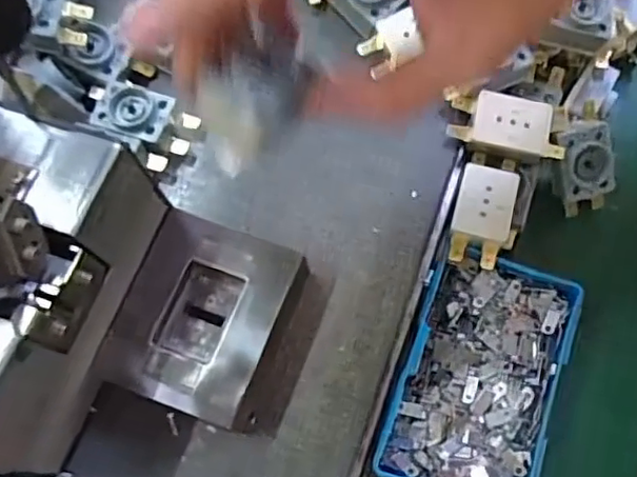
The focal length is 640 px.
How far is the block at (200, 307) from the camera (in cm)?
28.4
